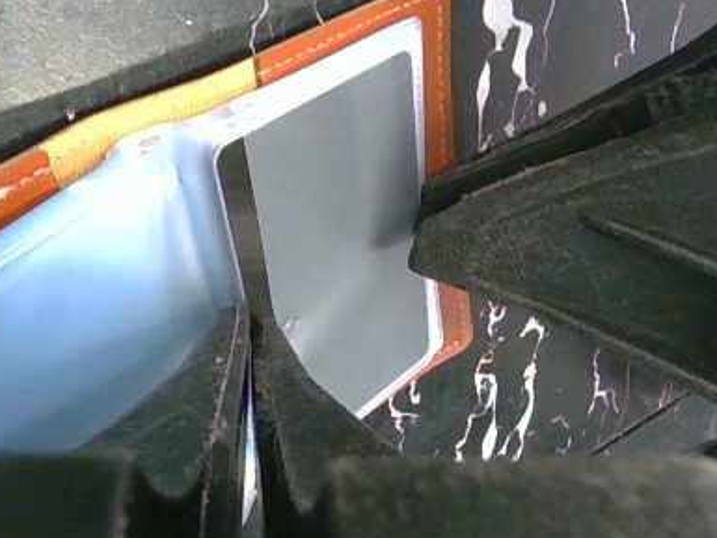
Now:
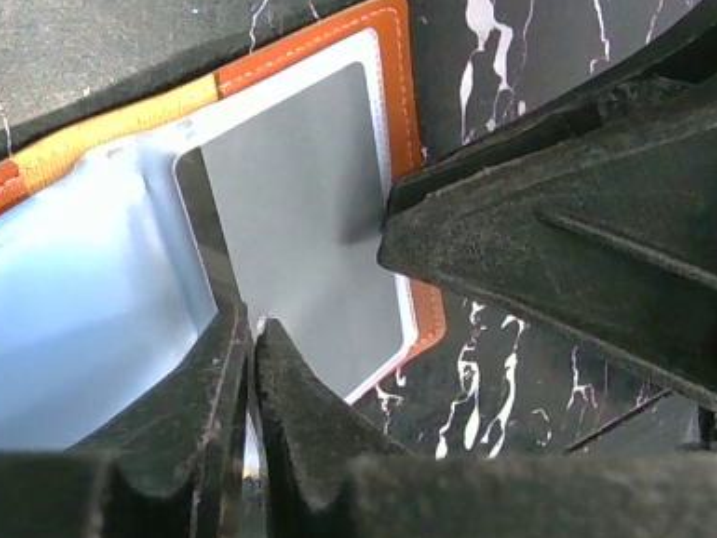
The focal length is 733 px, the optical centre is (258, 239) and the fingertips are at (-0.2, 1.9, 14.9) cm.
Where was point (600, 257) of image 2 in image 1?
[650, 266]
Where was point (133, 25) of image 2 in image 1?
[121, 41]
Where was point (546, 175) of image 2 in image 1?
[593, 177]
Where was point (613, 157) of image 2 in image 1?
[668, 158]
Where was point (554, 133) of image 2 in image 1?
[600, 131]
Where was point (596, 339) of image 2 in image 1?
[643, 352]
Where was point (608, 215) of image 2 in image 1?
[659, 220]
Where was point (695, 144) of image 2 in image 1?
out of view
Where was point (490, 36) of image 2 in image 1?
[509, 34]
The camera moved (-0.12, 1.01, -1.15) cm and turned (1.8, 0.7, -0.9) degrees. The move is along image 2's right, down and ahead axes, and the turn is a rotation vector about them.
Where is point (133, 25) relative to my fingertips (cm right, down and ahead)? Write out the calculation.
In image 1: (121, 41)
Lens distortion: small
Corrected for the turn = (121, 41) rotated by (-1.8, -0.7, 0.9) degrees = (116, 63)
Disparity in y = 63 - 25 = 38 px
Pixels from centre = 63 - 239 = -176 px
Depth = (focal length * move down - pixels from centre * move ahead) / disparity = (733 * 1.01 - (-176) * (-1.15)) / 38 = (740.33 - 202.4) / 38 = 537.93 / 38 = 14.2 cm
Right of the camera = (x - centre x) * depth / focal length = (133 - 258) * 14.2 / 733 = -2.4 cm
Down from the camera = (y - centre y) * depth / focal length = (25 - 239) * 14.2 / 733 = -4.1 cm
From the fingertips = (right, down, depth) - fingertips = (-2.4, -4.1, 14.2) - (-0.2, 1.9, 14.9) = (-2.2, -6.0, -0.7) cm
If I closed now, would that point be between the fingertips? no
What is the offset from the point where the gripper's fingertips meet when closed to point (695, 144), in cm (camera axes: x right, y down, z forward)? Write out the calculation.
In image 1: out of view, so can't triangulate
Estimated depth ≈ 14.0 cm
Right of the camera ≈ 8.5 cm
Down from the camera ≈ -1.8 cm
From the fingertips = (right, down, depth) - fingertips = (8.5, -1.8, 14.0) - (-0.2, 1.9, 14.9) = (8.7, -3.7, -0.9) cm
If I closed now, would that point be between the fingertips? no
